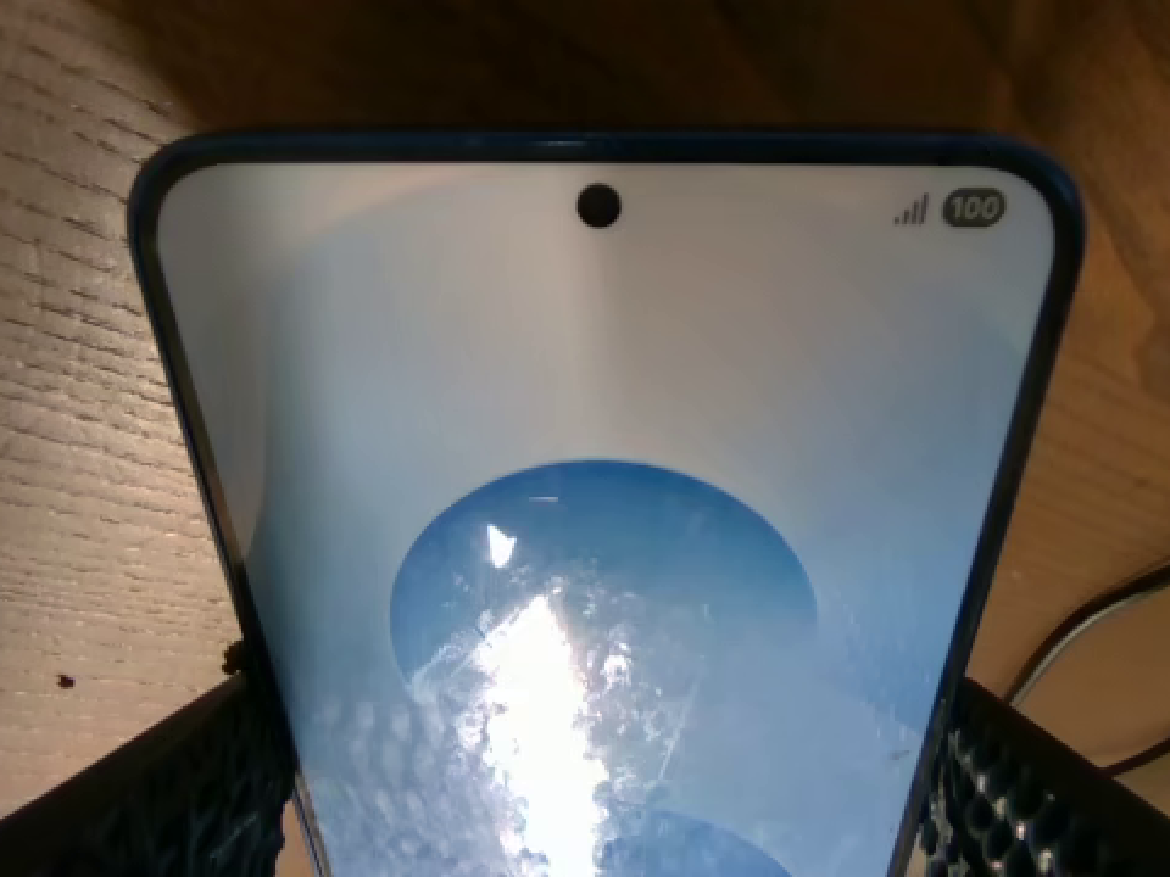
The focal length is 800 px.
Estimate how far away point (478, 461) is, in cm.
7.0
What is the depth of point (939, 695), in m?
0.08
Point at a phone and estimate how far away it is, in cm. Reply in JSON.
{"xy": [610, 381], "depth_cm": 6.6}
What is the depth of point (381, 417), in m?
0.07
